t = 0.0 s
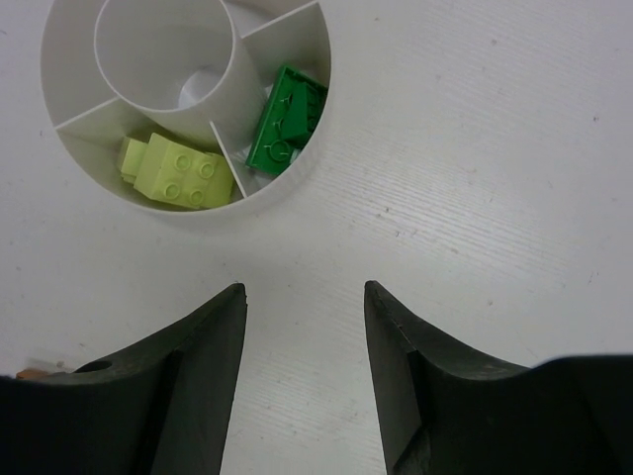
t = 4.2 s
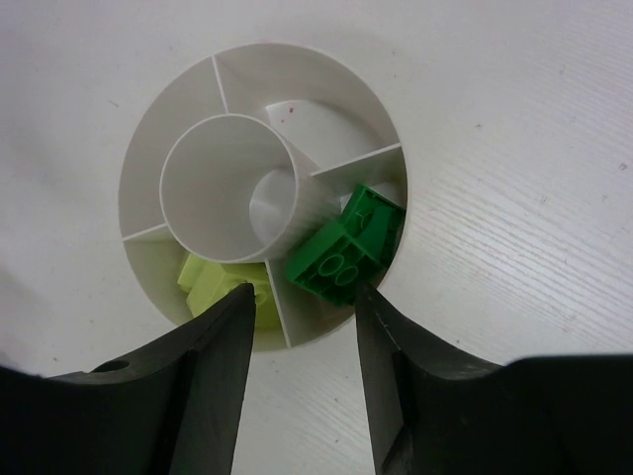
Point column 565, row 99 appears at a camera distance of 238 millimeters.
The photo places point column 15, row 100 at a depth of 340 millimeters.
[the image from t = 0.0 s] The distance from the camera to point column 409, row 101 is 281 millimeters.
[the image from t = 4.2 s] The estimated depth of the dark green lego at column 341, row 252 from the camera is 189 millimeters.
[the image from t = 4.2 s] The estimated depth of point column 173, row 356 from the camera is 80 millimeters.
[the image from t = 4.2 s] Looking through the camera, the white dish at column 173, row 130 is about 210 millimeters away.
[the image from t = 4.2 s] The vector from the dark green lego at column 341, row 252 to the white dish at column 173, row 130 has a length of 113 millimeters.
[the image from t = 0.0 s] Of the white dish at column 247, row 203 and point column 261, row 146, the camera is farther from point column 261, row 146.
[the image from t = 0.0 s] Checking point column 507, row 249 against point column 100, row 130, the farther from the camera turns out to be point column 507, row 249.
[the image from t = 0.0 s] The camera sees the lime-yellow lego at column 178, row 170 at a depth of 202 millimeters.
